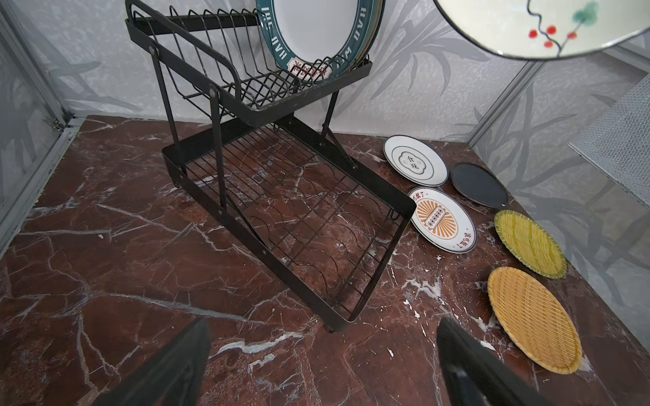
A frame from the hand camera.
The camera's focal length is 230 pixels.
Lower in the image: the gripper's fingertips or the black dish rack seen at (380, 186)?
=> the gripper's fingertips
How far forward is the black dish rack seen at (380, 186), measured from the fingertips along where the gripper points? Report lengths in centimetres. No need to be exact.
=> about 40 centimetres
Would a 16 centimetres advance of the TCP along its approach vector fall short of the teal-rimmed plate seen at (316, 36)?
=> yes
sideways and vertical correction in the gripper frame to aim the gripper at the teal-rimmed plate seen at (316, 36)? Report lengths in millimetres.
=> 11 millimetres left, 148 millimetres up
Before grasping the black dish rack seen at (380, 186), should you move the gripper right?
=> yes
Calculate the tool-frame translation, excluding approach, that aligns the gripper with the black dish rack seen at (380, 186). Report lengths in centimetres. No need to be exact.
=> 13 centimetres right, 11 centimetres down
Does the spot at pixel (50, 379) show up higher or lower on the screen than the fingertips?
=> lower
